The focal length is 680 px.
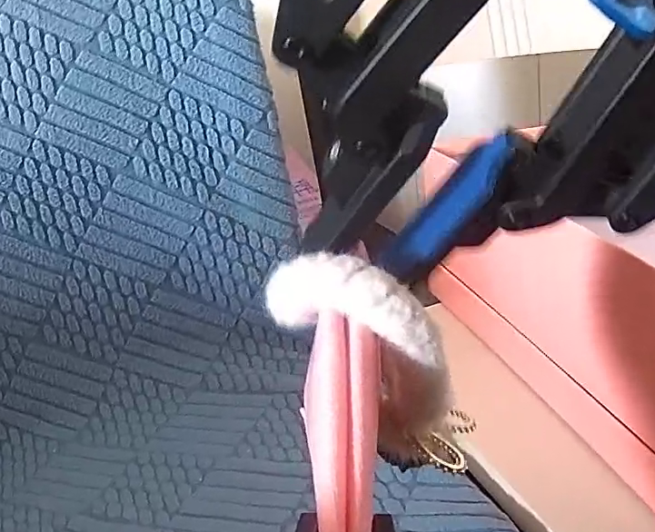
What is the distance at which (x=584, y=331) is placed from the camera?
32.4cm

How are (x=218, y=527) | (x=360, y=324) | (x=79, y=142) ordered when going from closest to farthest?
1. (x=360, y=324)
2. (x=218, y=527)
3. (x=79, y=142)

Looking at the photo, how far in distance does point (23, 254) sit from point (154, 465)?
0.521 feet

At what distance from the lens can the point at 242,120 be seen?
42.0 centimetres

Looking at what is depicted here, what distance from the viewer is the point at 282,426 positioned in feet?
1.268

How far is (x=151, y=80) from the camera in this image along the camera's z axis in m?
0.398

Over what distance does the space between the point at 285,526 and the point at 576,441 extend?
0.165 m

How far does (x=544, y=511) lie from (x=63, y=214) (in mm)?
330

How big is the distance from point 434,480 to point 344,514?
0.746ft

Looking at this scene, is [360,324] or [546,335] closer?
[360,324]

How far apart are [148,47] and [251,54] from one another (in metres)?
0.065

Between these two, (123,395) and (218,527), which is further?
(123,395)

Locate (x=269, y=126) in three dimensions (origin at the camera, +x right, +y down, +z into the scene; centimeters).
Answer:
(-3.7, -9.1, 42.5)

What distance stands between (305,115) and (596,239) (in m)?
0.225

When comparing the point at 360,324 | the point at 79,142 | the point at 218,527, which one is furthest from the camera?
the point at 79,142

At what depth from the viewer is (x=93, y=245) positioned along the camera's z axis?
412mm

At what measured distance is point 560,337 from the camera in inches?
13.66

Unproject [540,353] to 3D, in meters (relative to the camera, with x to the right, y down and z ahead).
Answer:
(0.123, 0.048, 0.369)

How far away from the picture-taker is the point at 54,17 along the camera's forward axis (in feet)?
1.200

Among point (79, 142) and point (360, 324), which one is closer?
point (360, 324)

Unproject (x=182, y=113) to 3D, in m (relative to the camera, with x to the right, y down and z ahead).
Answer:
(-0.091, -0.098, 0.409)

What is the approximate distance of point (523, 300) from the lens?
38.1 cm

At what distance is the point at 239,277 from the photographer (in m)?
0.444
